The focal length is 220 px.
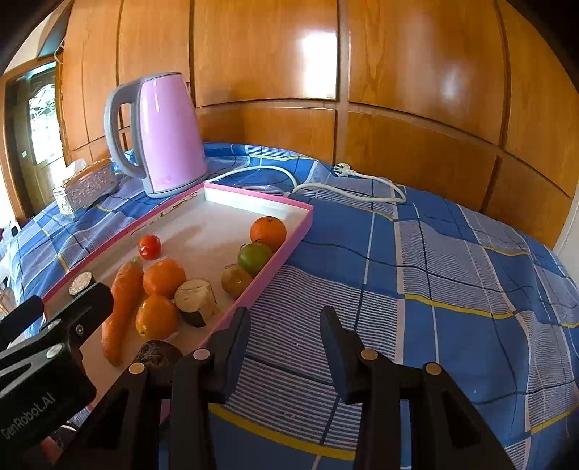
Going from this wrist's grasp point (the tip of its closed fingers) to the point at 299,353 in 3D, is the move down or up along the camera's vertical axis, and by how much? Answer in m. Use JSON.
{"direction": "down", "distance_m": 0.038}

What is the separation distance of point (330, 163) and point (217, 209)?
28.9 cm

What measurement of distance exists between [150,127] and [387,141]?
46.3 cm

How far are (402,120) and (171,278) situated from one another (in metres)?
0.49

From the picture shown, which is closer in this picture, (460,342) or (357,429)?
(357,429)

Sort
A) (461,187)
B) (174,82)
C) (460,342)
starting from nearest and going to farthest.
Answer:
(460,342), (174,82), (461,187)

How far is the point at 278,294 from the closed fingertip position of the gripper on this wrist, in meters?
0.07

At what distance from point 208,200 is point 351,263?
0.796 feet

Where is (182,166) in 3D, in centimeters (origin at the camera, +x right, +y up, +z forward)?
(-19.0, 15.9, 36.1)

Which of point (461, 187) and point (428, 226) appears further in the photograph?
point (461, 187)

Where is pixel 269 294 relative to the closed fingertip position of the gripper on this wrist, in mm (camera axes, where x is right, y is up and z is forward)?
(-14, -2, 69)

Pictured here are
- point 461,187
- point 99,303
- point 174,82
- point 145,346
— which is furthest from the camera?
point 461,187

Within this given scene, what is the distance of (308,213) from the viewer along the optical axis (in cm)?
25.4

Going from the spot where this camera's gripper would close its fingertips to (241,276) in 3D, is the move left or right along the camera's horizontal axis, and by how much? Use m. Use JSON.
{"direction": "left", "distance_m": 0.037}

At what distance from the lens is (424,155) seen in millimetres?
377

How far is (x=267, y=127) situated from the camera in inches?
18.27

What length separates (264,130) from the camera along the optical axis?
18.55 inches

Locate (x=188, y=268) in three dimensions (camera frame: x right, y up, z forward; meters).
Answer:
(-0.101, -0.017, 0.219)

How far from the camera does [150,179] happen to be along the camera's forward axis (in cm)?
35.1

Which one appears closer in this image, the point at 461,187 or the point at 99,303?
the point at 99,303

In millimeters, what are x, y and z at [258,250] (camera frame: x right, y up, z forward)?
(-23, 2, 199)

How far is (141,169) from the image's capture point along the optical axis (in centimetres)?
33.0

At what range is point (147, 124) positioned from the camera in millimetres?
288

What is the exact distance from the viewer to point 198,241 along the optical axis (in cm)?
25.7

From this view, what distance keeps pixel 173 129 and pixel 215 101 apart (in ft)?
0.71

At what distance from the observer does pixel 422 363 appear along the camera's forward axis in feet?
0.46
